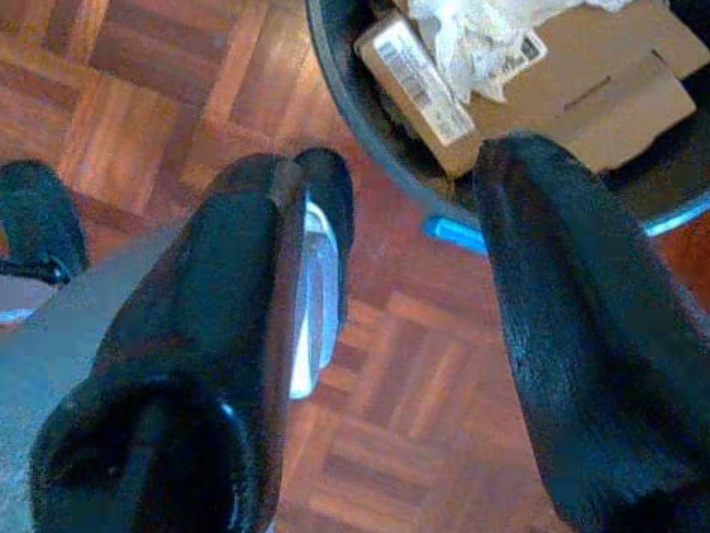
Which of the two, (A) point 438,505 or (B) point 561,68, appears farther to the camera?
(A) point 438,505

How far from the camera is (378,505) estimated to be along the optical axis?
74.5 cm

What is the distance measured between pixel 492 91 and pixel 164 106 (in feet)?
1.146

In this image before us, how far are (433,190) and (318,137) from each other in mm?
284

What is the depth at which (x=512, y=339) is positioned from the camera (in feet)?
0.286

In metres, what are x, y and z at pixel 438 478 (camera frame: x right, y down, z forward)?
(0.100, 0.249, 0.736)

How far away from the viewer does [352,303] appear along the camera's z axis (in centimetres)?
68.9

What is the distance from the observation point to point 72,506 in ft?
0.242

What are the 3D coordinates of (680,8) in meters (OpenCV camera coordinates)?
(0.253, -0.200, 0.452)

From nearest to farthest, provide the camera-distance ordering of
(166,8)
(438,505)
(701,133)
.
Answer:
1. (701,133)
2. (166,8)
3. (438,505)

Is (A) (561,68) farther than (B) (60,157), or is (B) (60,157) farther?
(B) (60,157)

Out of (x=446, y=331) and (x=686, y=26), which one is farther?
(x=446, y=331)

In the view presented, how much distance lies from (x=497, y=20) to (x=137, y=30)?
37.4 centimetres

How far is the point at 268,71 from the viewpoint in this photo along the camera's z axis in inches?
25.02

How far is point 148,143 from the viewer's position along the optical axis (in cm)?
65.2

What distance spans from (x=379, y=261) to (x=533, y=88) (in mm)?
266

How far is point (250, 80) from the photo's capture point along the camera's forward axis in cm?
63.8

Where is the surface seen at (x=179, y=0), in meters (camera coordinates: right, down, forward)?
(-0.179, -0.272, 0.623)

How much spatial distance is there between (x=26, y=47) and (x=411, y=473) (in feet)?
2.055

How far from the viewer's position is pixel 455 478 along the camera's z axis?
2.414 feet

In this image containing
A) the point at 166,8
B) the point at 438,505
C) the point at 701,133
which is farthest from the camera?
the point at 438,505

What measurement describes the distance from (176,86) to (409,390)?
419 millimetres

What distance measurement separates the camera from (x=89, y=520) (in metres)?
0.071
